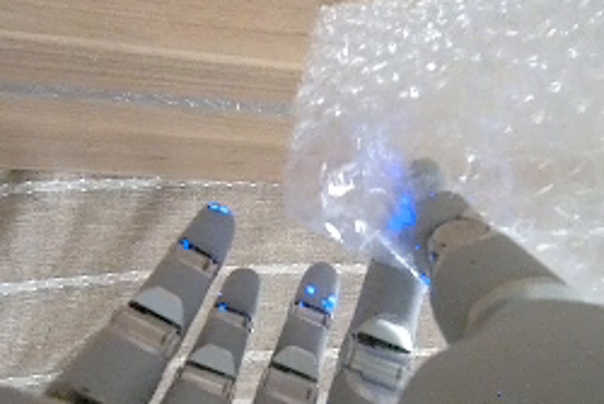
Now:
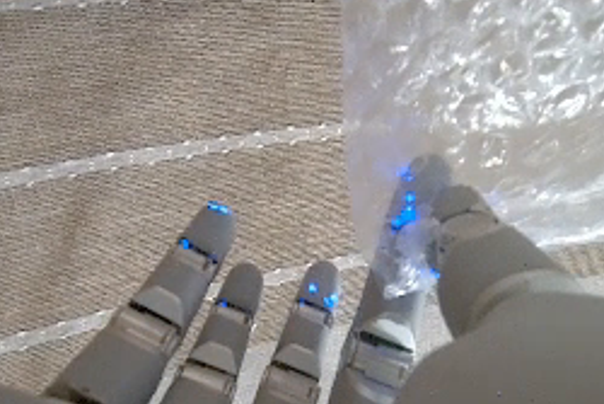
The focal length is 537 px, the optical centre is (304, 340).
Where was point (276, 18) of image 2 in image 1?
hidden
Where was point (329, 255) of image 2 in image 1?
hidden
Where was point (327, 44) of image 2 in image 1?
hidden
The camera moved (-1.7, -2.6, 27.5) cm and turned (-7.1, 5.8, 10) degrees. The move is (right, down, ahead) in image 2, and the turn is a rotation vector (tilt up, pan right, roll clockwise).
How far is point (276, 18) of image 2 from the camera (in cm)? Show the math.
Match in image 1: hidden, so can't triangulate
Depth: about 44.0 cm
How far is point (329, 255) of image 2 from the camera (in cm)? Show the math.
Match in image 1: hidden, so can't triangulate
Depth: about 48.9 cm
